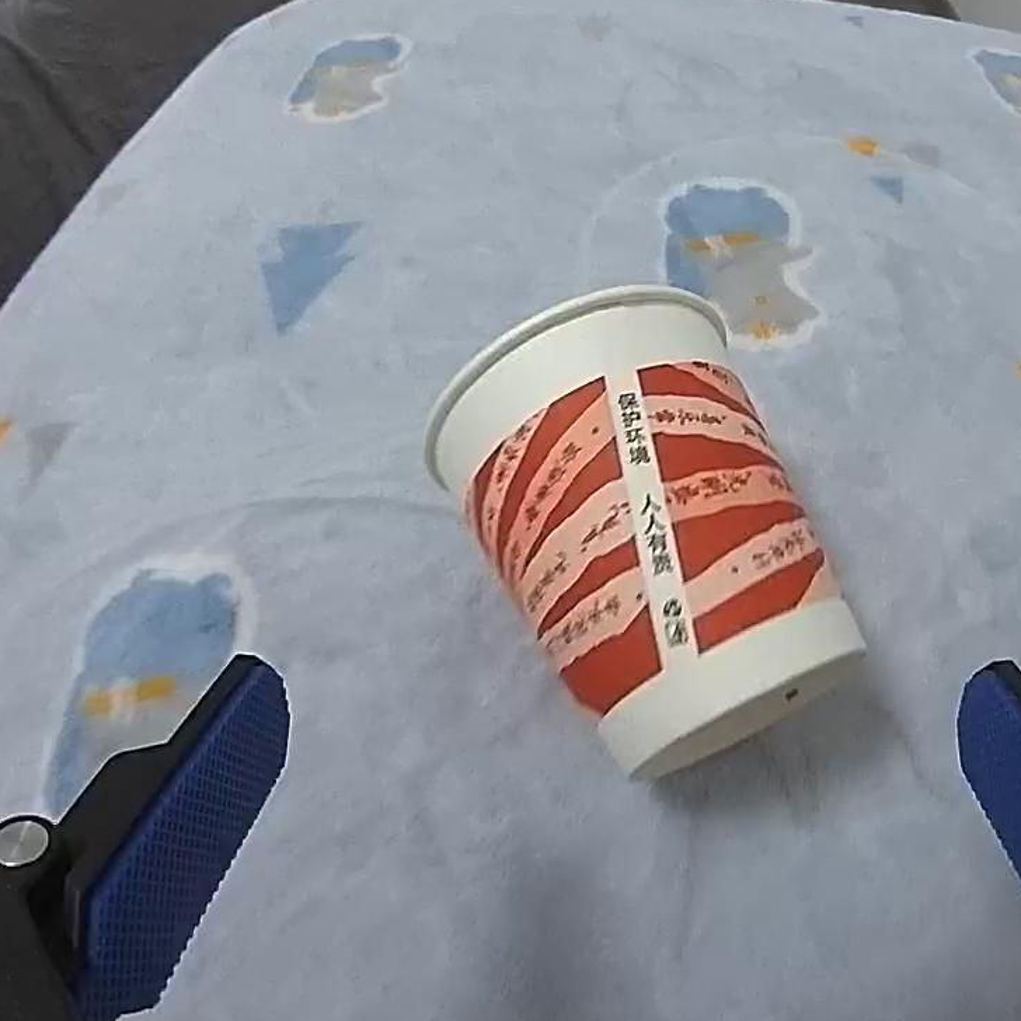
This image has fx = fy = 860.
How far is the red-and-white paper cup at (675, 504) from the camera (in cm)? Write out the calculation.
Physical size ≈ 5.7 cm
Opposite edges: (519, 602), (772, 445)
Size in pixels = sqrt((772 - 519)^2 + (602 - 445)^2) = 298 px
Depth = focal length * physical size / size in pixels = 860 * 5.7 / 298 = 16.4 cm
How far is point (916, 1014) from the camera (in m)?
0.14
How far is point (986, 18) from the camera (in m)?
1.28
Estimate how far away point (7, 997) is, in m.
0.04
